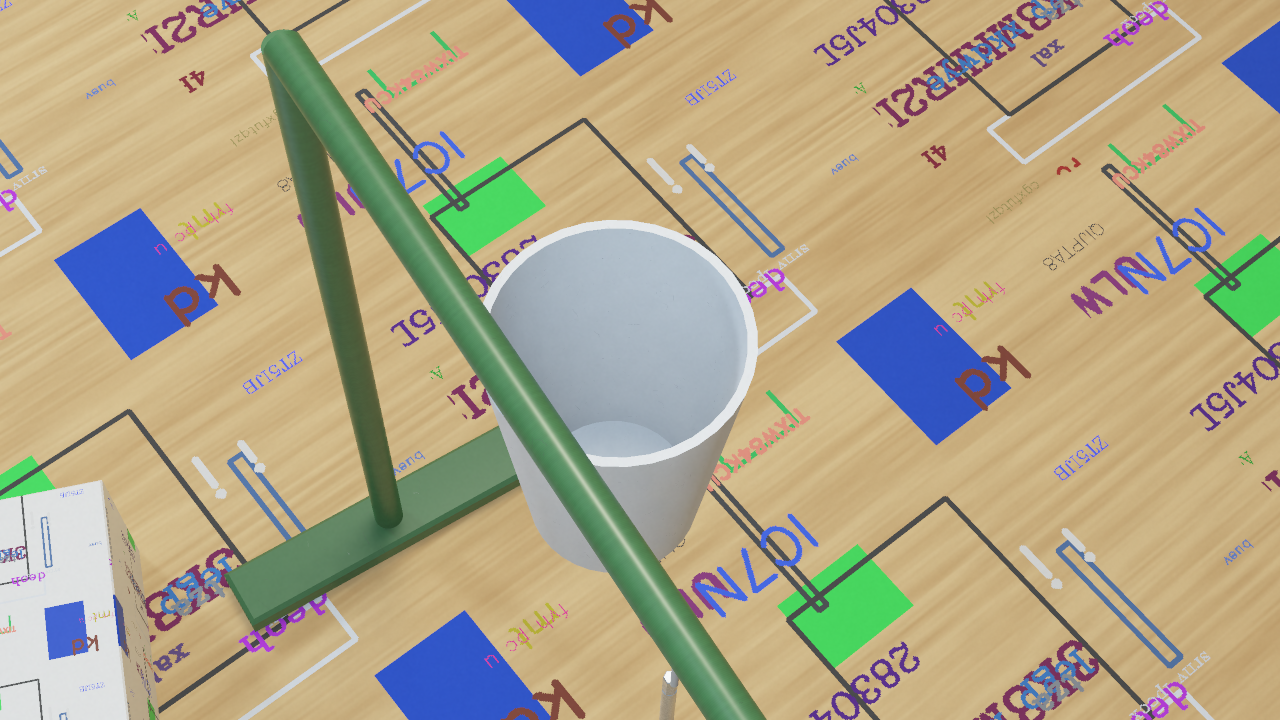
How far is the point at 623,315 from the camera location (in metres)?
0.630

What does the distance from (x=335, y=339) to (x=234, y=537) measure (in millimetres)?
207

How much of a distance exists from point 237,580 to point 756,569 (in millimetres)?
245

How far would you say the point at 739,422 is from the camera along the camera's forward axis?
0.970m

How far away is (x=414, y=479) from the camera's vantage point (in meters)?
0.938

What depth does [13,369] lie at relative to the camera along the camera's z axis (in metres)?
0.976

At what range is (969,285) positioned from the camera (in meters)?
1.011

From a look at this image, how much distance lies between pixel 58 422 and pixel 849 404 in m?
0.392

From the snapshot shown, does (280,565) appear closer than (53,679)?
No

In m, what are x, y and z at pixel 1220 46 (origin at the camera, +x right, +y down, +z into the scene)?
(0.324, -0.175, 1.088)

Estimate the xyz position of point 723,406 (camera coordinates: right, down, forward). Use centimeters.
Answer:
(2.6, 1.5, 61.1)

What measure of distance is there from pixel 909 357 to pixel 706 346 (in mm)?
389

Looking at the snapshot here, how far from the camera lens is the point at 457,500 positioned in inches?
36.75

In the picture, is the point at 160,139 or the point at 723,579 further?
the point at 160,139

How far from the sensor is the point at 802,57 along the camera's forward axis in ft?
3.539

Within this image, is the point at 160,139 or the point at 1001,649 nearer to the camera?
the point at 1001,649

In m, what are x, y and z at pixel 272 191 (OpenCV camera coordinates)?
(-0.194, -0.089, 1.029)

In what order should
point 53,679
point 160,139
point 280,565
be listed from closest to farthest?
point 53,679, point 280,565, point 160,139

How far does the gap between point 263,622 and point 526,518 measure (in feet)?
0.438

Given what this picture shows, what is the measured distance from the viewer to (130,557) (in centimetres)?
89.8

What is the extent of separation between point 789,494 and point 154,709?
314 millimetres

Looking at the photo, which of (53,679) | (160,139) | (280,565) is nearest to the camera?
(53,679)

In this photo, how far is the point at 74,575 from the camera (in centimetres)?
83.7
